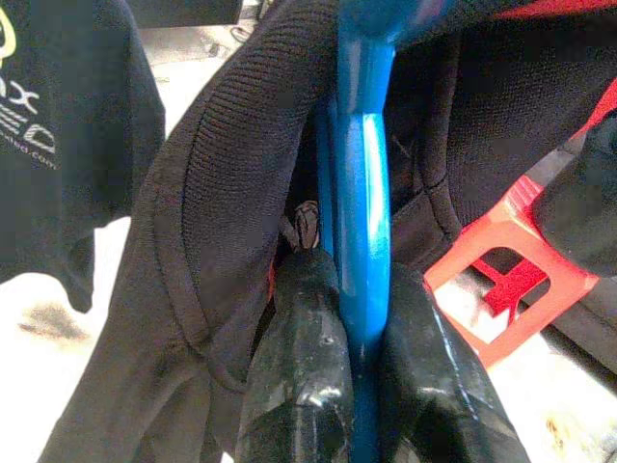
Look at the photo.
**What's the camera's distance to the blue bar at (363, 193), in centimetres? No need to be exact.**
7 centimetres

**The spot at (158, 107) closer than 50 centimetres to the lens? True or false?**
true

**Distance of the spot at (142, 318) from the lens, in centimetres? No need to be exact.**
11 centimetres

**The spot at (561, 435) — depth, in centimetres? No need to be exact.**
104 centimetres

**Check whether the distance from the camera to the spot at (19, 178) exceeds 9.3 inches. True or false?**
true

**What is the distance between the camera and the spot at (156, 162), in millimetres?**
92 millimetres

